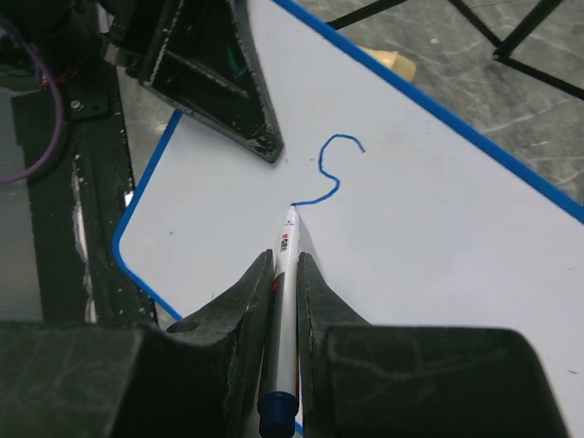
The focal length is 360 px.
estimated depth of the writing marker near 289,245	158 millimetres
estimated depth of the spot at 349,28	498 millimetres
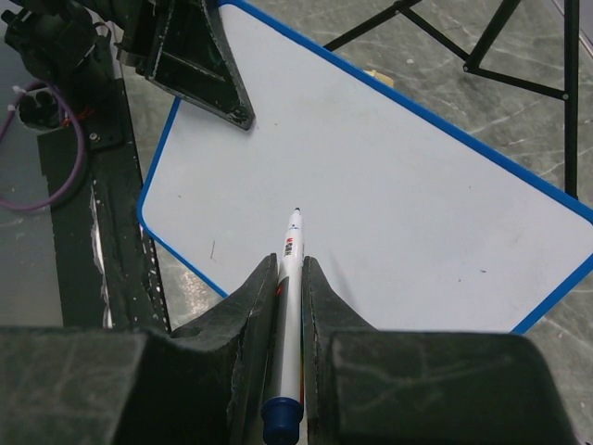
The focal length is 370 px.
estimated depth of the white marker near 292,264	143 millimetres
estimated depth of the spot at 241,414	64 millimetres
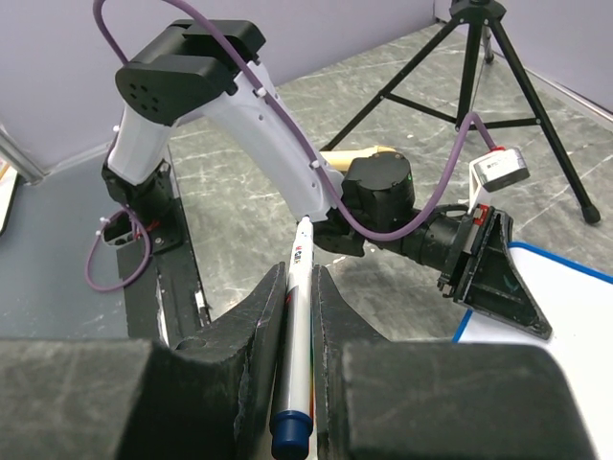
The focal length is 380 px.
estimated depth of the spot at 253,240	614 millimetres
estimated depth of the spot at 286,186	411 millimetres
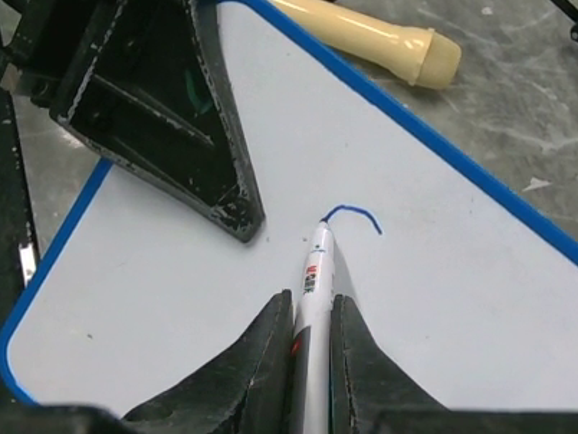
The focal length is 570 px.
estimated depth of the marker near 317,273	161 millimetres
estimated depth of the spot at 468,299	191 millimetres
